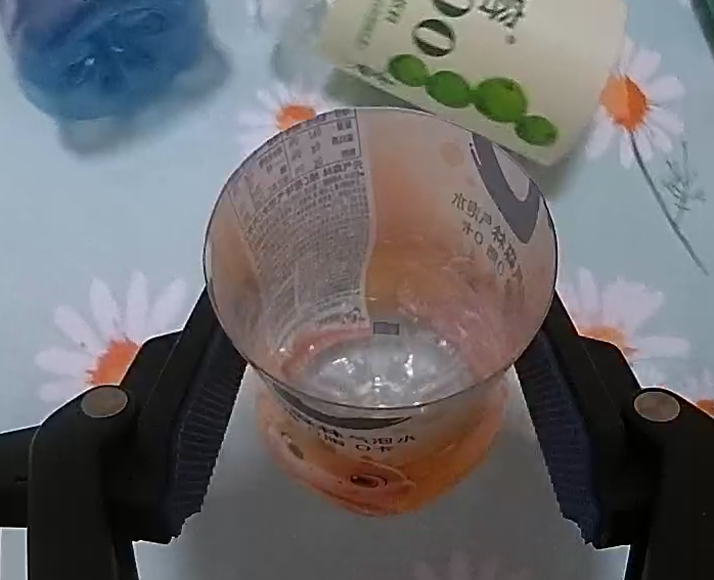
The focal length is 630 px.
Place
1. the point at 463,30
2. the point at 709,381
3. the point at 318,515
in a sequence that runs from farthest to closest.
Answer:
the point at 709,381, the point at 318,515, the point at 463,30

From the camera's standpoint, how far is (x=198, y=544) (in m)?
0.18

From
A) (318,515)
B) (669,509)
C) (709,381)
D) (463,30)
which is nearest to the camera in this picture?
(669,509)

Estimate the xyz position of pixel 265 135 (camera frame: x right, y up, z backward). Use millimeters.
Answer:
(-31, 51, -207)

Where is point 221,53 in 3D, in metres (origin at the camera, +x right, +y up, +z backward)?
(-0.049, 0.082, -0.210)

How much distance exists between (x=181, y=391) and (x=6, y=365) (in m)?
0.13

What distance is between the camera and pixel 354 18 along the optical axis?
167 millimetres

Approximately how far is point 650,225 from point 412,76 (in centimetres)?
11.1

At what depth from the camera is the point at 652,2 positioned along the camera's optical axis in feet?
0.78

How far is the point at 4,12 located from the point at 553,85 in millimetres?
167

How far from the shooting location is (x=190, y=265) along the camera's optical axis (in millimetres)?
198

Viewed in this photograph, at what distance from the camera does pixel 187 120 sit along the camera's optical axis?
205mm

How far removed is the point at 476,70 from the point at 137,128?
0.379 ft

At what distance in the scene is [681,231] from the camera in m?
0.22

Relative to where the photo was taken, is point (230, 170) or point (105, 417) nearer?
point (105, 417)

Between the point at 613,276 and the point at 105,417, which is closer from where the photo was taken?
the point at 105,417

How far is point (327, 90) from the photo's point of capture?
0.696 ft

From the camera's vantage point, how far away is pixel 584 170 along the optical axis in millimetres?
220

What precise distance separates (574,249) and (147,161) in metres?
0.15

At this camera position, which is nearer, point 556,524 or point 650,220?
point 556,524

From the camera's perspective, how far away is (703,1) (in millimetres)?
243

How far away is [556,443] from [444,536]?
0.12m

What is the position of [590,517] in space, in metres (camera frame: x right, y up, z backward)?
(0.029, -0.031, -0.074)
